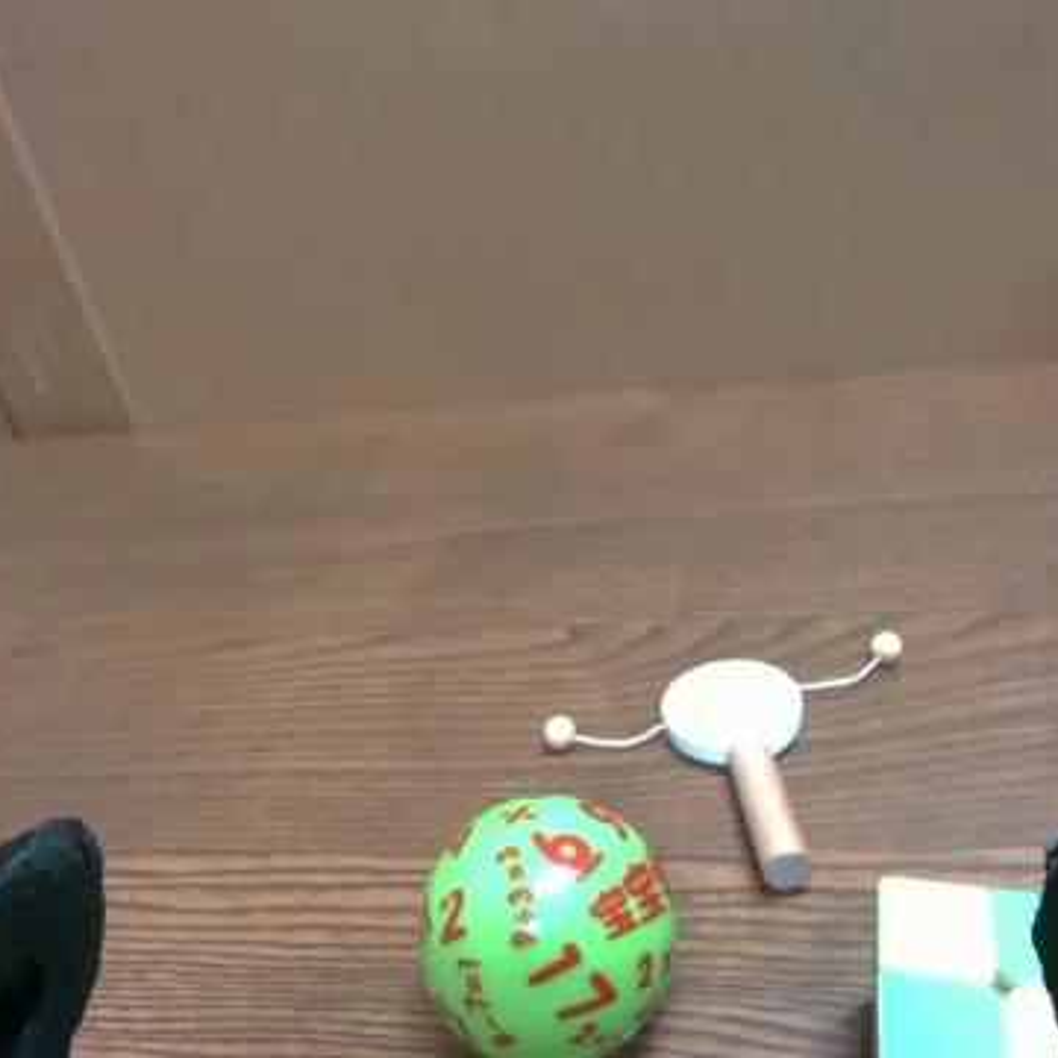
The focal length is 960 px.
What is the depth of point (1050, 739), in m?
0.320
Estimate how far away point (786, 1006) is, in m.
0.254
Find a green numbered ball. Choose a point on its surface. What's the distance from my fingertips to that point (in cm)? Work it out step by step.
Where the fingertips would meet: at (569, 869), depth ≈ 9.5 cm
Green numbered ball: at (548, 915), depth ≈ 21.7 cm
Ahead = object depth − fingertip depth = 21.7 − 9.5 = 12.2 cm
Right of the fingertips ≈ -0.6 cm
Down from the fingertips ≈ 5.4 cm
Distance = √(ahead² + right² + down²) = √(12.2² + (-0.6)² + 5.4²) = 13.4 cm
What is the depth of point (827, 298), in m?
0.570
